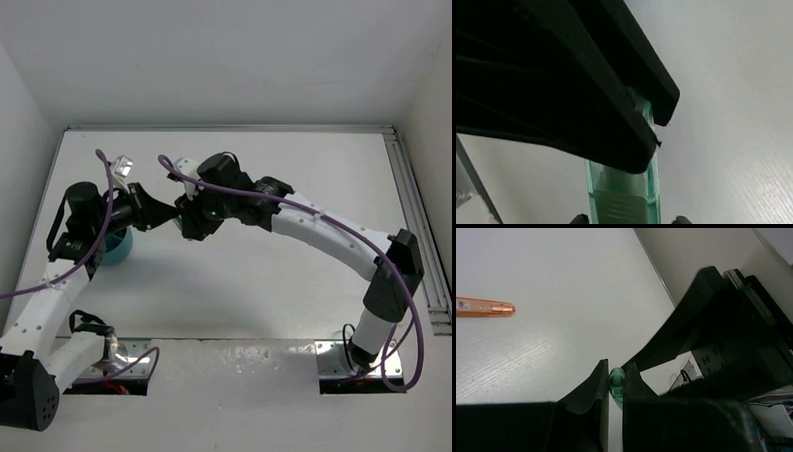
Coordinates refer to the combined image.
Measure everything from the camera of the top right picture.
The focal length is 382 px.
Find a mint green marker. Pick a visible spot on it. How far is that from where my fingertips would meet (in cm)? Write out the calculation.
Where the fingertips would meet: at (630, 223), depth ≈ 14.9 cm
Mint green marker: at (625, 210), depth ≈ 13.6 cm
Forward = object depth − fingertip depth = 13.6 − 14.9 = -1.3 cm
Right of the fingertips ≈ -0.2 cm
Down from the fingertips ≈ -0.6 cm
Straight-line distance = √(forward² + right² + down²) = √((-1.3)² + (-0.2)² + (-0.6)²) = 1.4 cm
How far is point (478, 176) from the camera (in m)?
0.406
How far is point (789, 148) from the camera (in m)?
0.334
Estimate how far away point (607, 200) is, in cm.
13.5
